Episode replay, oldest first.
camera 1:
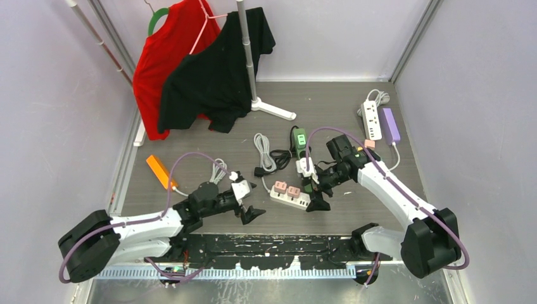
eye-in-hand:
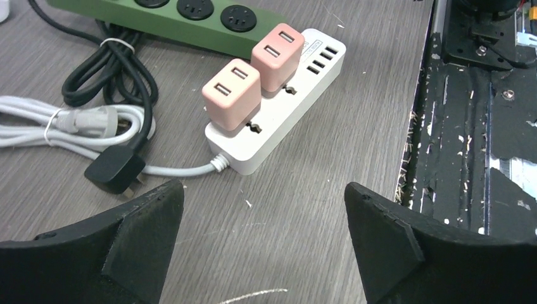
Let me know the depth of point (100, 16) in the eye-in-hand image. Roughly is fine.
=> Maybe 28 cm.
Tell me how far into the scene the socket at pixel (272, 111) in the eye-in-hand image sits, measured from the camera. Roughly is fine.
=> Maybe 23 cm.
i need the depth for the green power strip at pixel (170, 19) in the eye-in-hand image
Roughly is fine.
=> It's 27 cm away.
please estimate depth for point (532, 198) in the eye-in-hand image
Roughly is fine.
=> Maybe 23 cm.
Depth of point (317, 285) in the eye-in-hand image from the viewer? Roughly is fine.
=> 20 cm.
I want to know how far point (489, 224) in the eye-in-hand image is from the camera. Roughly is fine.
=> Close to 22 cm.
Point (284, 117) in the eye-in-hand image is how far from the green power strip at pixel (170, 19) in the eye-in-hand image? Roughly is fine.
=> The distance is about 15 cm.
